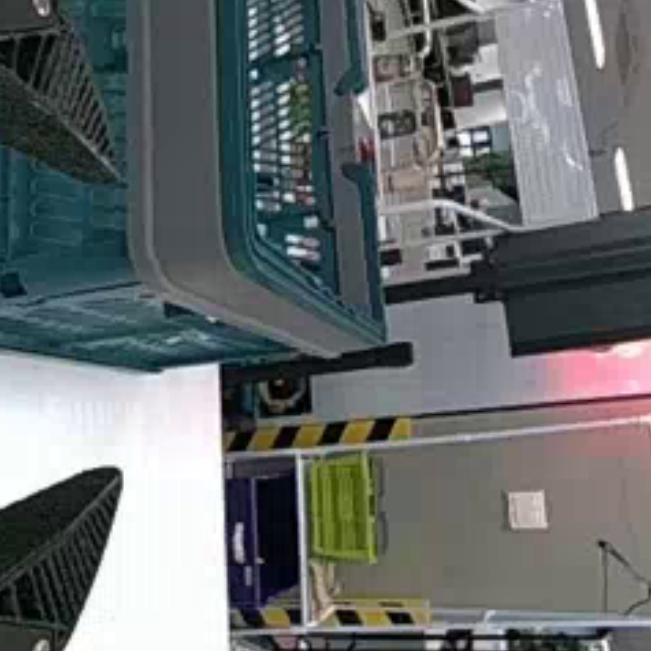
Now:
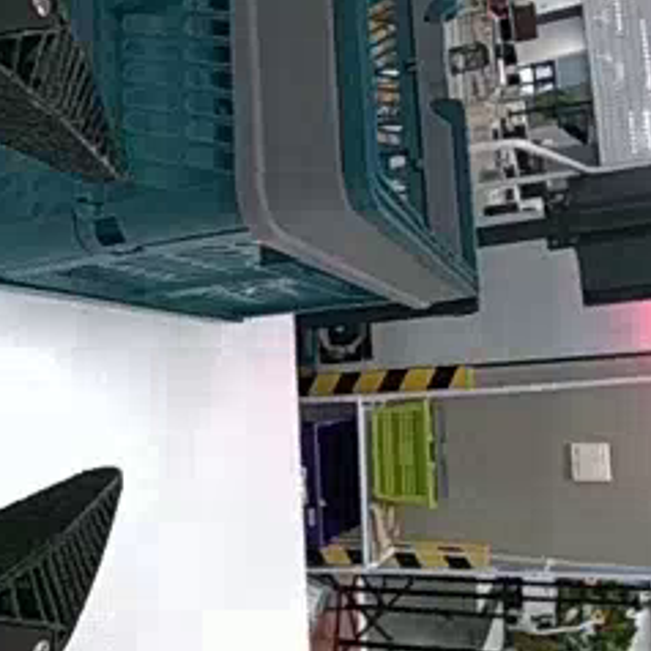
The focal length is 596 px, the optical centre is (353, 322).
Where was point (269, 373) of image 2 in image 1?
[188, 422]
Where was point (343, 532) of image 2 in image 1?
[281, 591]
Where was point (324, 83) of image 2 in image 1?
[208, 157]
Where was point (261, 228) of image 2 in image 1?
[152, 282]
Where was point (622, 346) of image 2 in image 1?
[550, 395]
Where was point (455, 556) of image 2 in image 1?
[396, 611]
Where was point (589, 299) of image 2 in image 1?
[516, 350]
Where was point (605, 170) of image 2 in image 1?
[528, 229]
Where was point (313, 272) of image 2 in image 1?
[217, 324]
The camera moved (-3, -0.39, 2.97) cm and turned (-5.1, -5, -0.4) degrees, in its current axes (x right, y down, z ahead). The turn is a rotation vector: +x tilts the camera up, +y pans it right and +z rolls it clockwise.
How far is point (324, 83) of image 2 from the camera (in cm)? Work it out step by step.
In image 1: (208, 157)
Lens distortion: small
Corrected for the turn = (208, 157) rotated by (5.1, 5, 0.4) degrees = (260, 101)
Shift in x = 260 - 324 = -64 px
Pixels from centre = 260 - 353 = -93 px
Depth = (focal length * move right - pixels from centre * move ahead) / shift = (596 * (-3) - (-93) * 2.97) / (-64) = (-1788 - (-276.21)) / (-64) = -1511.79 / (-64) = 23.6 cm
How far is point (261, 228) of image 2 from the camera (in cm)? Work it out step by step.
In image 1: (152, 282)
Lens distortion: small
Corrected for the turn = (152, 282) rotated by (5.1, 5, 0.4) degrees = (207, 229)
Shift in x = 207 - 261 = -54 px
Pixels from centre = 207 - 353 = -146 px
Depth = (focal length * move right - pixels from centre * move ahead) / shift = (596 * (-3) - (-146) * 2.97) / (-54) = (-1788 - (-433.62)) / (-54) = -1354.38 / (-54) = 25.1 cm
